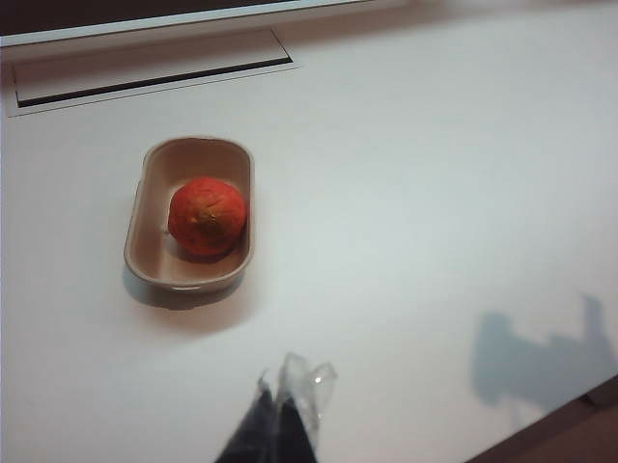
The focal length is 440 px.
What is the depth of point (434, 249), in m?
0.487
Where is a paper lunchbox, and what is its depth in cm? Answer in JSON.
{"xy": [146, 227], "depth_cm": 42.8}
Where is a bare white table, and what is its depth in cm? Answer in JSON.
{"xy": [435, 193], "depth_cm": 53.7}
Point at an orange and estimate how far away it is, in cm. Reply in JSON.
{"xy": [207, 215], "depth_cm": 39.8}
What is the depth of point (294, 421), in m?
0.087
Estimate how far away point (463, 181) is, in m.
0.555
